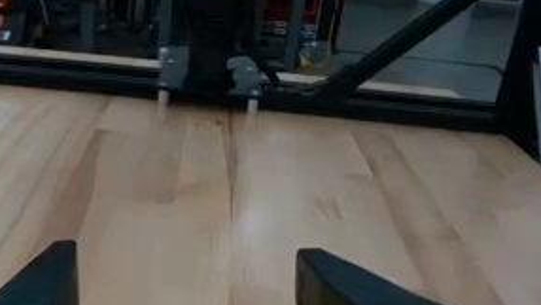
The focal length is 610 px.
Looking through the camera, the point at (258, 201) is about 52.8 cm away.
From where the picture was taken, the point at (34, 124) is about 62.0 cm away.
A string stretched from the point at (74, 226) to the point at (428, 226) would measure 29.0 cm.
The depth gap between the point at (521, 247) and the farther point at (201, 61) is 21.3 cm.
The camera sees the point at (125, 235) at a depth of 44.4 cm.
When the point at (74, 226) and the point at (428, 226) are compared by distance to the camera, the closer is the point at (74, 226).
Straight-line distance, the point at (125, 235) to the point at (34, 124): 24.4 cm.
